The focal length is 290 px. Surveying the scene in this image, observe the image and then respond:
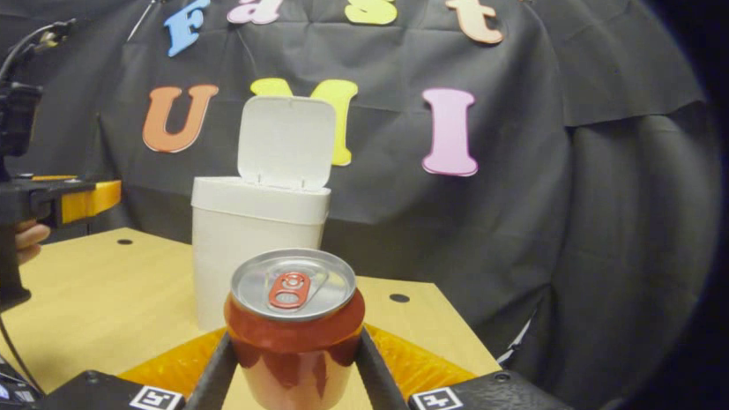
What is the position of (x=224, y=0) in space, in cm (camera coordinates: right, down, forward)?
(-53.7, -104.5, 80.4)

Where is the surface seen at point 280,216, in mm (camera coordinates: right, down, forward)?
(-111, 18, 363)

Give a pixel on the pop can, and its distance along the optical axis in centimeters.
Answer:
(294, 350), 9.5 centimeters

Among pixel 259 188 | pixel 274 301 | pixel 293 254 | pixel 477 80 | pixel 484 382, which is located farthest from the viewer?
pixel 477 80

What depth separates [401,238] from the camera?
830 mm

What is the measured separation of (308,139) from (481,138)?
21.33 inches

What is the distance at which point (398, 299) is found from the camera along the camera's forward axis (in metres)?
0.70

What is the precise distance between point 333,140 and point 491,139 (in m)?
0.53

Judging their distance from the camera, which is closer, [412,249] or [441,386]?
[441,386]

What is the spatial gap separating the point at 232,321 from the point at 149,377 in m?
0.05

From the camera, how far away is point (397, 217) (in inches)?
32.24

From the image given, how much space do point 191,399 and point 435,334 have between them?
1.866 ft

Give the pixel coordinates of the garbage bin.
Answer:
(259, 249)

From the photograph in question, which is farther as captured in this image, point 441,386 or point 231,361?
point 231,361

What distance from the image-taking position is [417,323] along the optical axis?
0.58 metres

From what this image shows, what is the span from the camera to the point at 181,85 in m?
0.81

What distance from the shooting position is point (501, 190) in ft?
2.62

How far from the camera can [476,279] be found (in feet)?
2.71

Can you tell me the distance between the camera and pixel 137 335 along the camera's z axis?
12.00 inches
